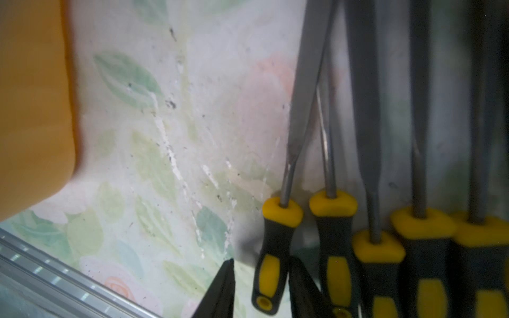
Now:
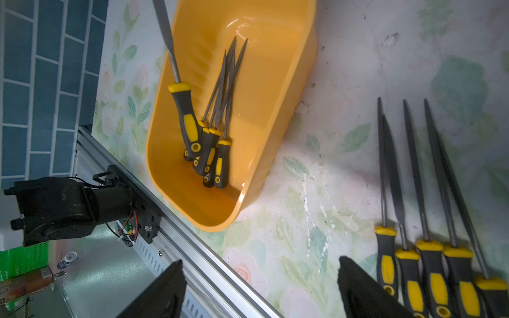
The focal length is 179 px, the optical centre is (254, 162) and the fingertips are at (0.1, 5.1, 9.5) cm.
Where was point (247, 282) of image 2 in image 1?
[129, 299]
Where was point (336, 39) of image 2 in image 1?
out of view
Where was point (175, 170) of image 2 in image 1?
out of view
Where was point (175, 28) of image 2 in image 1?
out of view
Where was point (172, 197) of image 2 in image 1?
out of view
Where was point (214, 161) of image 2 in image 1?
out of view
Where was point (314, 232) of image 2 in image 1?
[204, 218]
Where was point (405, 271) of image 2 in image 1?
[372, 284]
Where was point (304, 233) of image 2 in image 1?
[187, 221]
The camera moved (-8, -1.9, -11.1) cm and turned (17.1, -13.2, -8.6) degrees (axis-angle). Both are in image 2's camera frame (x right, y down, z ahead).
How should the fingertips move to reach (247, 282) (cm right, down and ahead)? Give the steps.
In image 1: (129, 299)
Lens distortion: small
Corrected for the turn = (129, 299) rotated by (-17.1, 13.2, 8.6) degrees = (132, 353)
Disparity in x = 132 − 247 = -115 px
Pixels from centre = 132 − 254 = -122 px
Depth = (focal length × move right − pixels from centre × move ahead) / disparity = (179 × (-8) − (-122) × (-11.1)) / (-115) = (-1432 − 1354.2) / (-115) = -2786.2 / (-115) = 24.2 cm
Right of the camera ≈ -1.1 cm
Down from the camera ≈ 15.1 cm
Offset = (right, down, depth) − fingertips = (-1.1, 15.1, 24.2) − (0.1, 5.1, 9.5) = (-1.2, 10.0, 14.7) cm
Between the fingers? no
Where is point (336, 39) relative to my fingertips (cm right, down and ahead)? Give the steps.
In image 1: out of view, so can't triangulate
Depth by eye ≈ 18.4 cm
Right of the camera ≈ 8.4 cm
Down from the camera ≈ -11.9 cm
Offset = (right, down, depth) − fingertips = (8.4, -11.9, 18.4) − (0.1, 5.1, 9.5) = (8.3, -17.0, 8.9) cm
Between the fingers? no
